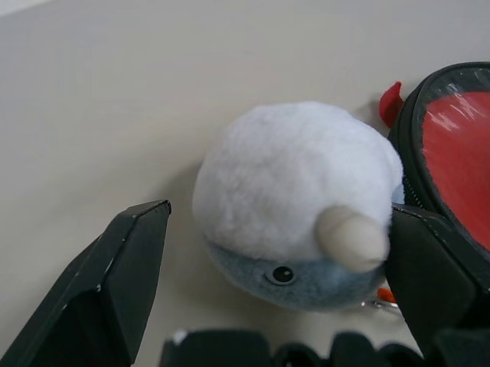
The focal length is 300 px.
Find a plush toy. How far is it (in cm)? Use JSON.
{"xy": [298, 183], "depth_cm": 8.0}
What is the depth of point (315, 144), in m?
0.083
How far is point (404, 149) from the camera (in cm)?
14.3
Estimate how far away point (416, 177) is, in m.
0.133
